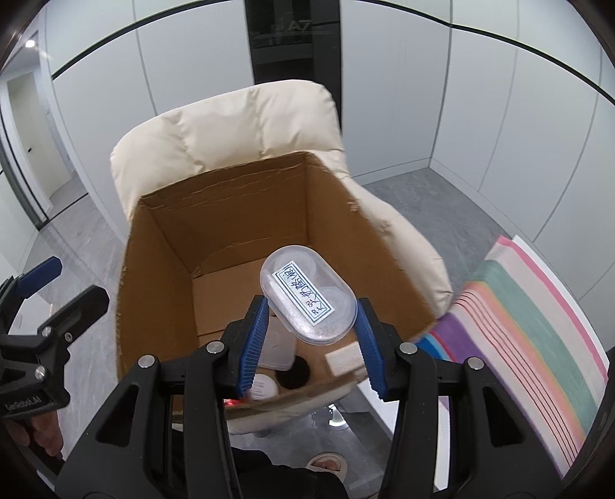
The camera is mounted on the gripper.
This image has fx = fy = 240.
- The camera defines the axes x right, y down, z forward. What's the position of the white label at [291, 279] relative to it in centimetres?
= (-0.8, 1.9, 11.7)
